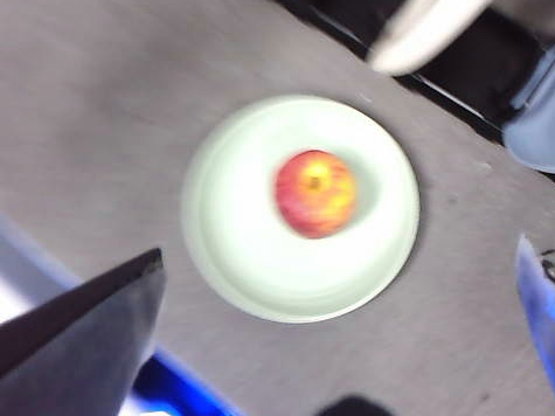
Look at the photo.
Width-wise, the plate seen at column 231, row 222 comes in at 21.6cm.
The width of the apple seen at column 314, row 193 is 6.5cm.
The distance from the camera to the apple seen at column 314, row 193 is 41.2cm.
